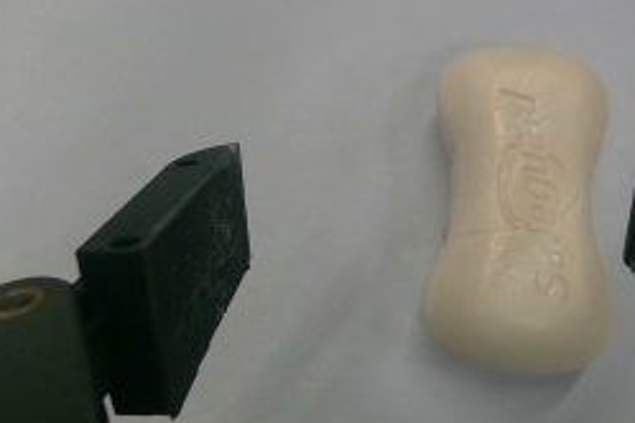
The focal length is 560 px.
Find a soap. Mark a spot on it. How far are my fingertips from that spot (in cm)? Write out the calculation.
Where the fingertips would meet: at (427, 170), depth ~ 10.8 cm
Soap: at (521, 205), depth ~ 14.5 cm
Ahead = object depth - fingertip depth = 14.5 - 10.8 = 3.7 cm
Right of the fingertips ~ 2.6 cm
Down from the fingertips ~ 0.8 cm
Distance = sqrt(ahead**2 + right**2 + down**2) = sqrt(3.7**2 + 2.6**2 + 0.8**2) = 4.6 cm
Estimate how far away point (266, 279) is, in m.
0.168
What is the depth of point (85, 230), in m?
0.168
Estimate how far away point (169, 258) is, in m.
0.077
